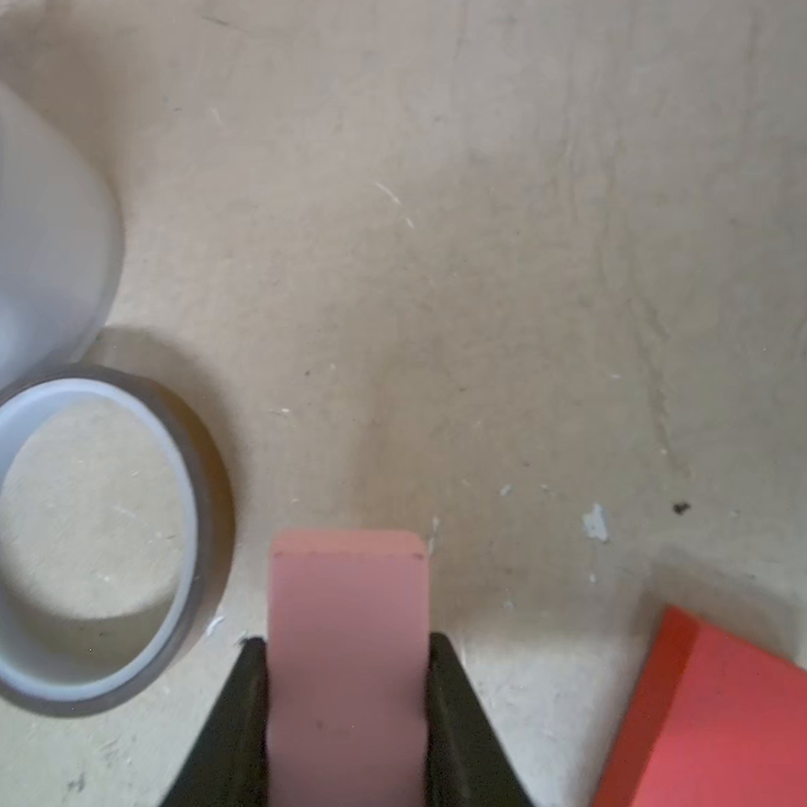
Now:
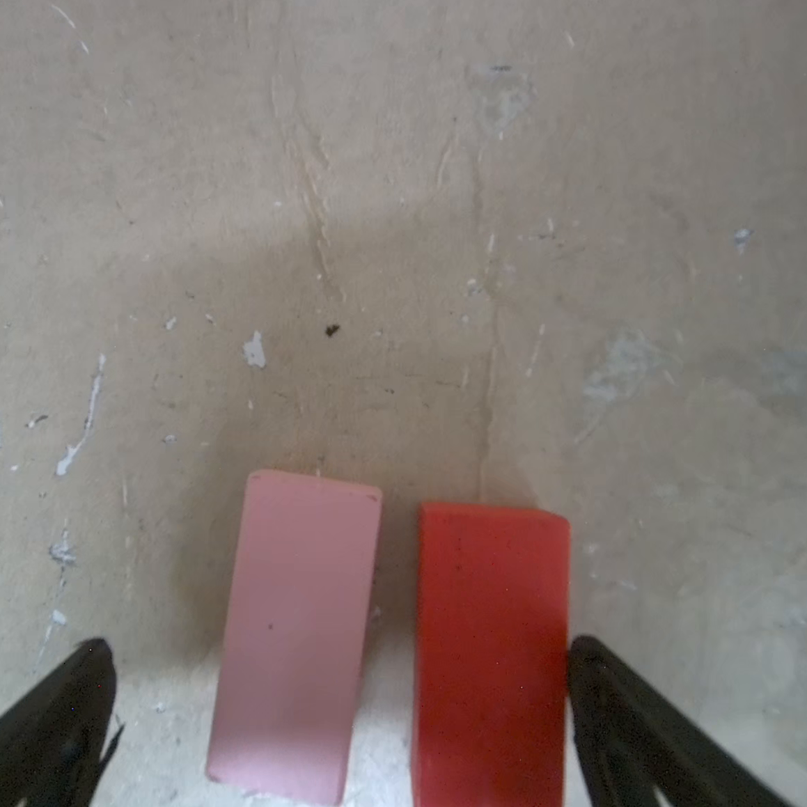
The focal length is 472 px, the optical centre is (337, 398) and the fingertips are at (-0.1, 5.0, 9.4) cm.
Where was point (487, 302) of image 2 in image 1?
out of view
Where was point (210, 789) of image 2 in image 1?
out of view
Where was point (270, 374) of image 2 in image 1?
[613, 548]
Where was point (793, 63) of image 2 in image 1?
out of view
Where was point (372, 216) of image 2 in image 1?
[721, 392]
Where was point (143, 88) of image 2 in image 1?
[468, 260]
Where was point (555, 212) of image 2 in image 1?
out of view
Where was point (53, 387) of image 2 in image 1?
[388, 544]
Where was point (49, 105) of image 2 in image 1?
[376, 276]
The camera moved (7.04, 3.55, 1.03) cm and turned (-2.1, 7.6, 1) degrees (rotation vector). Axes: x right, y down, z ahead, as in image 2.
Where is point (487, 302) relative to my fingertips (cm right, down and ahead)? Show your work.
Same point in image 1: out of view, so can't triangulate
Depth by eye ≈ 11.5 cm
Right of the camera = (x - centre x) × depth / focal length = (487 - 337) × 11.5 / 472 = 3.7 cm
Down from the camera = (y - centre y) × depth / focal length = (302 - 398) × 11.5 / 472 = -2.3 cm
From the fingertips = (right, down, depth) - fingertips = (3.7, -2.3, 11.5) - (-0.1, 5.0, 9.4) = (3.8, -7.3, 2.1) cm
Between the fingers? no
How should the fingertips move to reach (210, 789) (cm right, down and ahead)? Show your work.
Same point in image 1: out of view, so can't triangulate
Depth by eye ≈ 11.2 cm
Right of the camera ≈ -3.0 cm
Down from the camera ≈ 8.7 cm
From the fingertips = (right, down, depth) - fingertips = (-3.0, 8.7, 11.2) - (-0.1, 5.0, 9.4) = (-2.9, 3.7, 1.8) cm
Between the fingers? no
